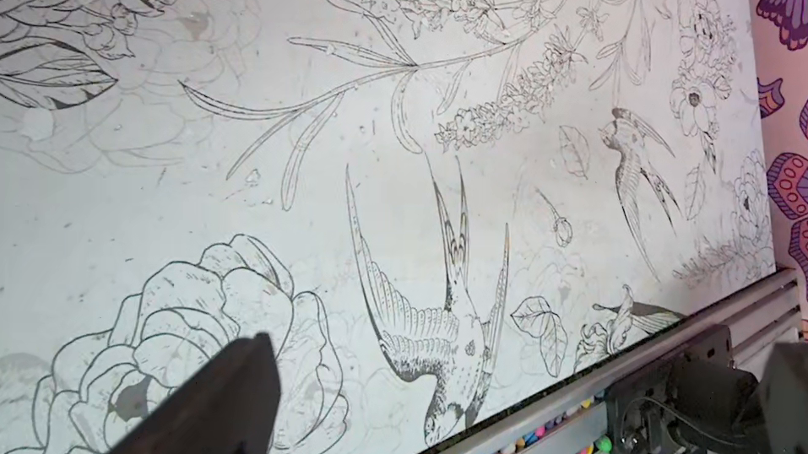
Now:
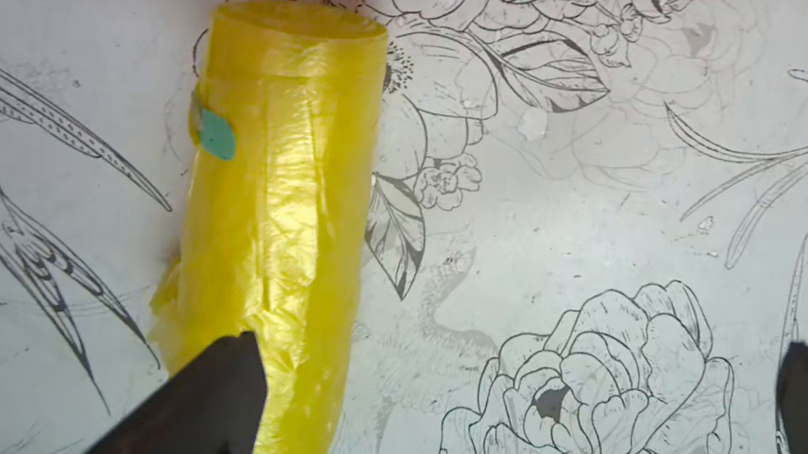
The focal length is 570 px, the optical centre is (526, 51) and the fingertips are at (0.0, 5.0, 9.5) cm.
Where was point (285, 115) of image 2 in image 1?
out of view
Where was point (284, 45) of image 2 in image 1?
out of view
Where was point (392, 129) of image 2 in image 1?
out of view
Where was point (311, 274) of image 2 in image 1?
out of view
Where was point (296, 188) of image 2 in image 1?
out of view
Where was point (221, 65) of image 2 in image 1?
out of view
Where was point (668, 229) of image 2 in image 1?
[216, 191]
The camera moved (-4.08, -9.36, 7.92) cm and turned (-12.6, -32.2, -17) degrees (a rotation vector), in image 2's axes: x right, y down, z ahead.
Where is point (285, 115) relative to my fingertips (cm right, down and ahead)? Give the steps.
Same point in image 1: out of view, so can't triangulate
Depth ≈ 14.6 cm
Right of the camera = (x - centre x) * depth / focal length = (285 - 526) * 14.6 / 570 = -6.2 cm
Down from the camera = (y - centre y) * depth / focal length = (115 - 51) * 14.6 / 570 = 1.6 cm
From the fingertips = (right, down, depth) - fingertips = (-6.2, 1.6, 14.6) - (0.0, 5.0, 9.5) = (-6.2, -3.4, 5.1) cm
Would the fingertips close on that exact spot? no
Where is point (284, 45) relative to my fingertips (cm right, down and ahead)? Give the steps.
Same point in image 1: out of view, so can't triangulate
Depth ≈ 14.3 cm
Right of the camera = (x - centre x) * depth / focal length = (284 - 526) * 14.3 / 570 = -6.1 cm
Down from the camera = (y - centre y) * depth / focal length = (45 - 51) * 14.3 / 570 = -0.2 cm
From the fingertips = (right, down, depth) - fingertips = (-6.1, -0.2, 14.3) - (0.0, 5.0, 9.5) = (-6.1, -5.2, 4.8) cm
Would the fingertips close on that exact spot? no
